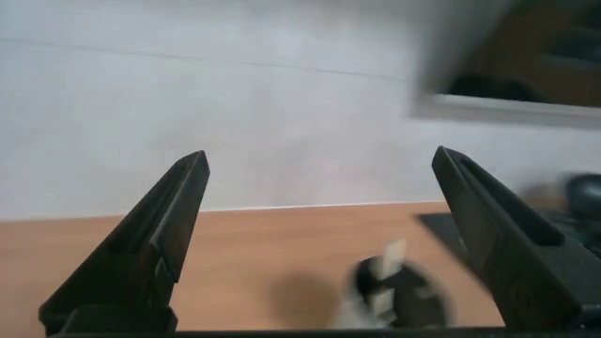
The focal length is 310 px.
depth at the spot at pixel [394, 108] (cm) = 84.5
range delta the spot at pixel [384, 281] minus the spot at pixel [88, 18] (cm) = -15.8
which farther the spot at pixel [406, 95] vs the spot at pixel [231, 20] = spot at pixel [406, 95]
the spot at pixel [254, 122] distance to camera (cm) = 76.4
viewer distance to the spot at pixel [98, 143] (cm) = 69.5
